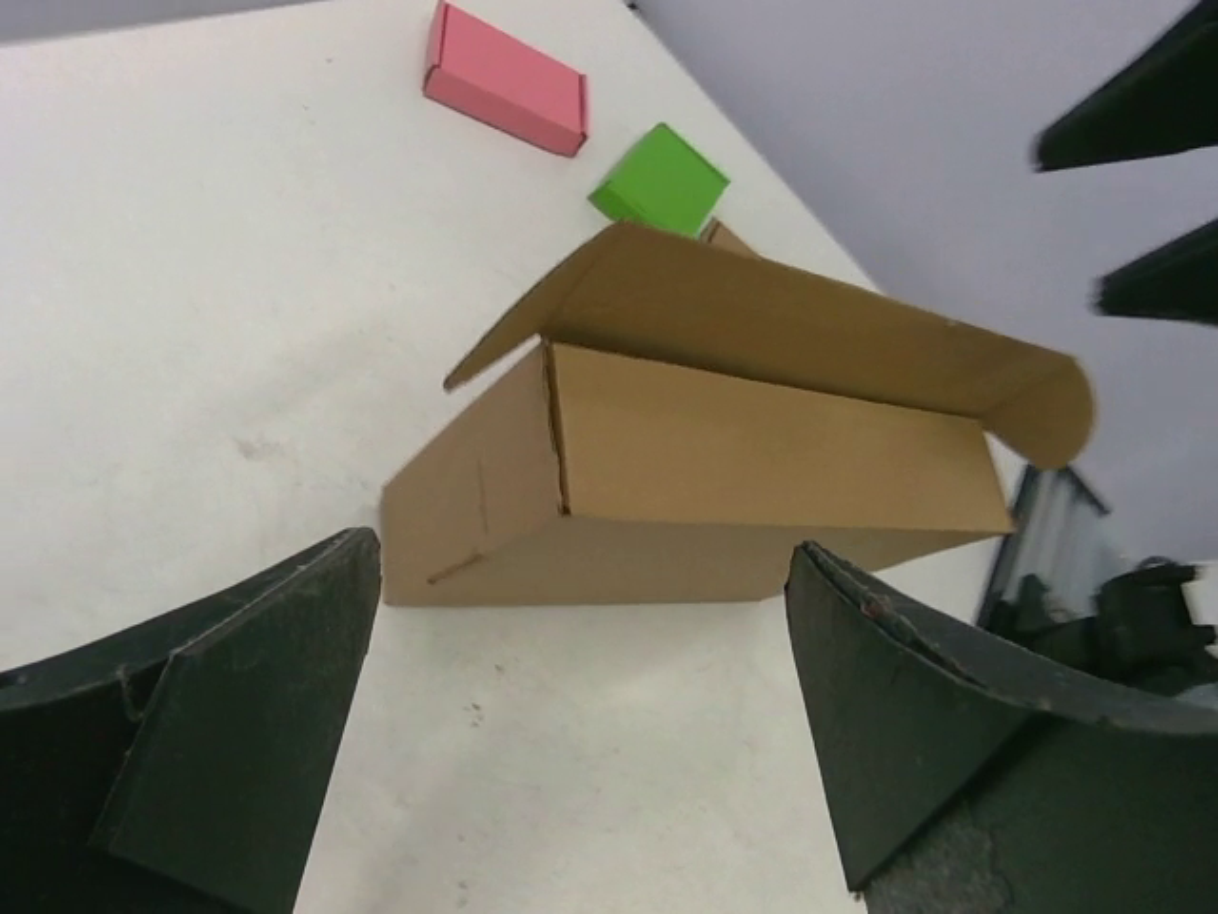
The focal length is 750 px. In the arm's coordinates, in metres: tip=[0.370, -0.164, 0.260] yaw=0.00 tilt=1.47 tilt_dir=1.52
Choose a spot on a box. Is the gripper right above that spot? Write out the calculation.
Box: at (716, 408)
Where the gripper would land: (312, 759)
Gap right in the image ≈ 0.087 m
Gap up in the image ≈ 0.108 m
Image right, in the arm's axes = (cos(yaw), sin(yaw)) = (cos(0.00), sin(0.00)) = (1.000, 0.000)
Image up, in the arm's axes = (-sin(yaw), cos(yaw)) = (0.000, 1.000)
Move = gap right × image right + gap up × image up = 0.087 × (1.000, 0.000) + 0.108 × (0.000, 1.000) = (0.087, 0.108) m
Target = tip + move = (0.370, -0.164) + (0.087, 0.108) = (0.457, -0.056) m
Length of the move = √(0.087² + 0.108²) = 0.139 m
Lined up (within 0.02 m)? 0.139 ≥ 0.02, so no
